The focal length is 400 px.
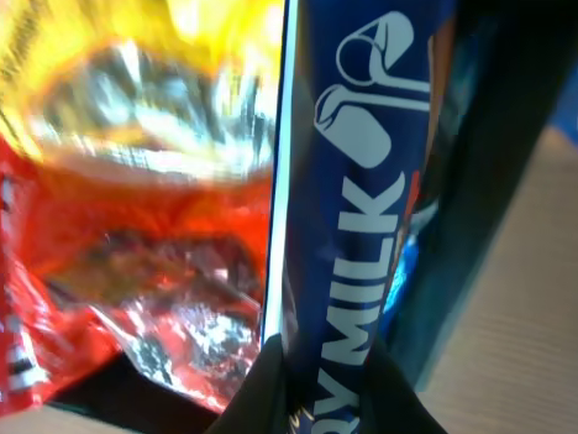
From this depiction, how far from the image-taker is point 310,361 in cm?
6.8

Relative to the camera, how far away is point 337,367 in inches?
2.62

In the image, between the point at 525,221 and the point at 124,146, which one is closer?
the point at 124,146

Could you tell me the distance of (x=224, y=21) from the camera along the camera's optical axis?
110mm

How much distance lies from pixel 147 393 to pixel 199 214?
8.8 cm

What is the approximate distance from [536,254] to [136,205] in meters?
0.174

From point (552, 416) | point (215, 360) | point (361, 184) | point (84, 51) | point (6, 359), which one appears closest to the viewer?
point (361, 184)

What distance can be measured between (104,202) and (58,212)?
0.65 inches

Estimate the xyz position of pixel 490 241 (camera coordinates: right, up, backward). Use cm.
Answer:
(9.4, -1.1, -17.9)

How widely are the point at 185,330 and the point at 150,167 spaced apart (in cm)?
5.7

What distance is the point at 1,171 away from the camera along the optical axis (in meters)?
0.163

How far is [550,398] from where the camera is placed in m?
0.207

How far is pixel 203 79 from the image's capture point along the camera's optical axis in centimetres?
11.7

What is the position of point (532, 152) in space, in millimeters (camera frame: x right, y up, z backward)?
(100, 26, -157)

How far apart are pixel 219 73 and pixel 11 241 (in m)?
0.101

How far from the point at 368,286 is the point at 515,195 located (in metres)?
0.139

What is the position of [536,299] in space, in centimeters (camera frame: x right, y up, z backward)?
(12.1, -4.0, -18.6)

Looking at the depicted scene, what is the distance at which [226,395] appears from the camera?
0.143 meters

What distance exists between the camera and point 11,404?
16.4 centimetres

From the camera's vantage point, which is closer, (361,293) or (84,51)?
(361,293)

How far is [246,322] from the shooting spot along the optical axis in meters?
0.137

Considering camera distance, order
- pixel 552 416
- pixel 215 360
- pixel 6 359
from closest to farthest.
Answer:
pixel 215 360, pixel 6 359, pixel 552 416

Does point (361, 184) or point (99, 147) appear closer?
point (361, 184)
